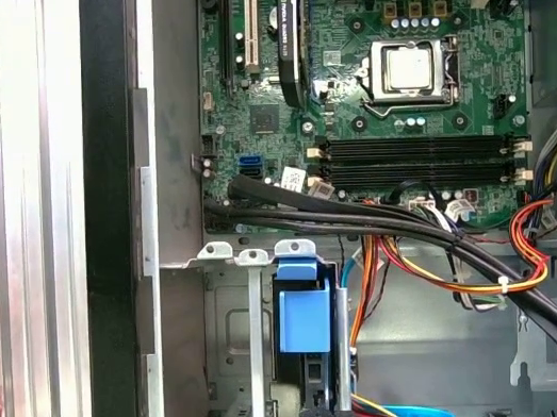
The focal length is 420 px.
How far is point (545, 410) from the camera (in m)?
0.301
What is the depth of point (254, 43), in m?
0.307
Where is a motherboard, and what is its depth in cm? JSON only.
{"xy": [337, 100], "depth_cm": 31.8}
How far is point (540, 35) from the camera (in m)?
0.309
